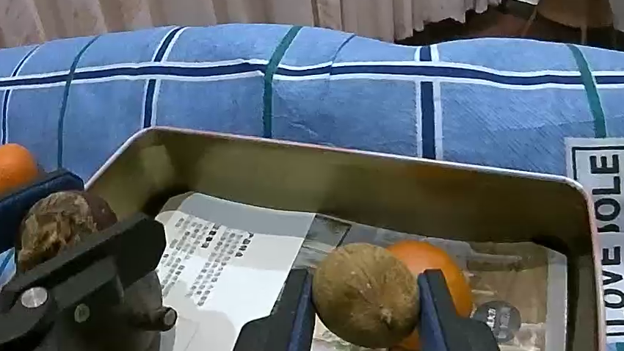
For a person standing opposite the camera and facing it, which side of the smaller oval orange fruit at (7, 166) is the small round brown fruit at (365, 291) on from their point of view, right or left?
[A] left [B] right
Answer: [A] left
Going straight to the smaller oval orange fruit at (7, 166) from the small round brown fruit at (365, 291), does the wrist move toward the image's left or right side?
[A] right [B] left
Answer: [B] left
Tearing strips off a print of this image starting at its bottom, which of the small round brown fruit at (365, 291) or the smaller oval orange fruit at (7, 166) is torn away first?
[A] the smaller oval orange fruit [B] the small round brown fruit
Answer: [B] the small round brown fruit
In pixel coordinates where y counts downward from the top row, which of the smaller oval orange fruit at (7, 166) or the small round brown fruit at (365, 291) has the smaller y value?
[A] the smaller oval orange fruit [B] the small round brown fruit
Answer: [A] the smaller oval orange fruit
